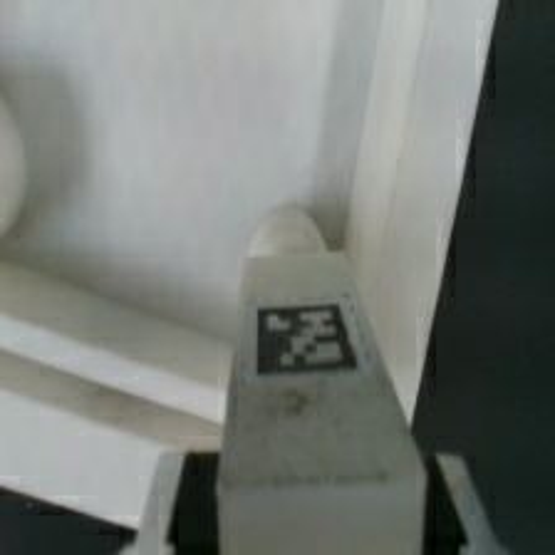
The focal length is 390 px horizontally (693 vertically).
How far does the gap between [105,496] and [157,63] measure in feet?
0.274

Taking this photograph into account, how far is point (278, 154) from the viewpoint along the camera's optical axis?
0.141m

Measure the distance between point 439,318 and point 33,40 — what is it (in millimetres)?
159

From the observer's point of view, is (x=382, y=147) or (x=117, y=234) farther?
(x=117, y=234)

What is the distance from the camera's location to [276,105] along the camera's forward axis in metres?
0.139

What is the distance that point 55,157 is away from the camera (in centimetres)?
13.7

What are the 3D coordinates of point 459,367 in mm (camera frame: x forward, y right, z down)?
(162, 74, 22)

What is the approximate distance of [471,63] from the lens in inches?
4.51

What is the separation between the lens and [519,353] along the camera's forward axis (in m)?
0.162

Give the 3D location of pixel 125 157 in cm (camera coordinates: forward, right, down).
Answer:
(13.8, -5.5, -2.3)

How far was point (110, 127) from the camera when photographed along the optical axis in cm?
13.7

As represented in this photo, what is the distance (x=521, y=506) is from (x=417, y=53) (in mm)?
130

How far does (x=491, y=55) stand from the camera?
0.144 metres

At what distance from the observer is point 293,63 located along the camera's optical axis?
0.137 m

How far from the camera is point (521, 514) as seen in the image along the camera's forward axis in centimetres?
17.5

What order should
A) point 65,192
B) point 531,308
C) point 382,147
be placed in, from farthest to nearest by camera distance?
point 531,308, point 65,192, point 382,147

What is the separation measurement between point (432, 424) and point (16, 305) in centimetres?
15.7

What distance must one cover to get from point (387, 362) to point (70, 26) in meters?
0.123

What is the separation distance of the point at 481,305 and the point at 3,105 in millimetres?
180

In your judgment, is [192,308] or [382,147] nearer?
[382,147]

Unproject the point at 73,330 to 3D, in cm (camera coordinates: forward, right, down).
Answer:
(12.5, -6.6, 1.0)

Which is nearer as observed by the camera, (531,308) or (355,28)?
(355,28)

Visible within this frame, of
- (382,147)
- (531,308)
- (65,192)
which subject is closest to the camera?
(382,147)
